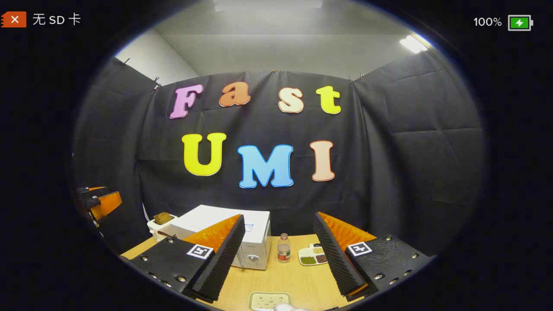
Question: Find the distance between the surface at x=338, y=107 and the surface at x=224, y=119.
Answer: 80.2 cm

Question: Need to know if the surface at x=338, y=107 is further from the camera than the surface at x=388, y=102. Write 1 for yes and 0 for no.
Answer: 1

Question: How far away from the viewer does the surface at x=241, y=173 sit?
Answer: 83.4 cm

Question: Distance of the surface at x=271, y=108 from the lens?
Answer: 85.1 cm

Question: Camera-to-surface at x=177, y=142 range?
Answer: 77.1 cm

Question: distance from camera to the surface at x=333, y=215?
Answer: 84.9 cm

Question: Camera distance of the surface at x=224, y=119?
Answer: 81.6 cm

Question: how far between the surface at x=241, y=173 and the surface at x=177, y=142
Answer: 51.9 cm

